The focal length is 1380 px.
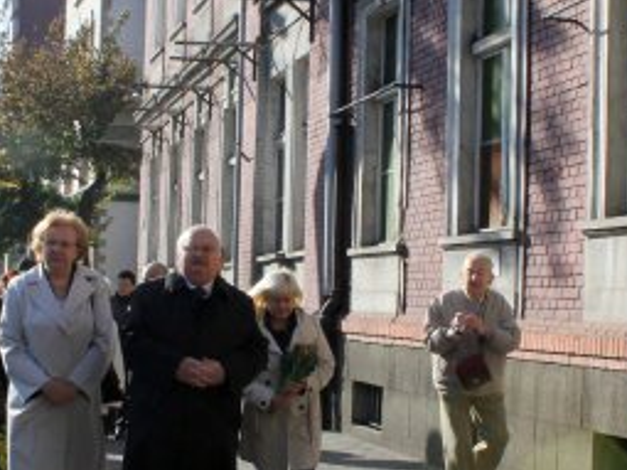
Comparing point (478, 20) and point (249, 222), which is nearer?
point (478, 20)

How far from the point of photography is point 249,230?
20376 millimetres

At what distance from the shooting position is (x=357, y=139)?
1562cm

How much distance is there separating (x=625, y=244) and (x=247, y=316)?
364 cm

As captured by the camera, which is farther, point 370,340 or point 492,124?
point 370,340

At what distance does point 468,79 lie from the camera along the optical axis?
497 inches

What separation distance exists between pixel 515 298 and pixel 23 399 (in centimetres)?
539

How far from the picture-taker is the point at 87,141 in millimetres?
29670

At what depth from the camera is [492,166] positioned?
12313 millimetres

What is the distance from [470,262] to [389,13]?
6.48 meters

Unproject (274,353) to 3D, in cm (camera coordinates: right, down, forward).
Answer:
(-23, 69, 810)

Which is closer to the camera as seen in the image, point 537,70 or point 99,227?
point 537,70

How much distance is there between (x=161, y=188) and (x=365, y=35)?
535 inches

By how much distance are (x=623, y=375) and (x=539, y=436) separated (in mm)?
1395

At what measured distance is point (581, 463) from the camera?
9823 millimetres

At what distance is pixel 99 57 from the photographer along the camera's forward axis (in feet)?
99.1

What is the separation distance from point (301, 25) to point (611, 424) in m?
9.66

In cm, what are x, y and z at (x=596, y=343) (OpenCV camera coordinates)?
(193, 74, 961)

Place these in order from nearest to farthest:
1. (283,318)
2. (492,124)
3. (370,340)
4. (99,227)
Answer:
(283,318) < (492,124) < (370,340) < (99,227)

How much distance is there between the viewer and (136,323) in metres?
6.73

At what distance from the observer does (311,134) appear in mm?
17222

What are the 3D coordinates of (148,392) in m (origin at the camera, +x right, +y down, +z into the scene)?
(-0.80, 0.77, 6.66)

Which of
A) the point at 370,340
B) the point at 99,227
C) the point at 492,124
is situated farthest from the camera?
the point at 99,227
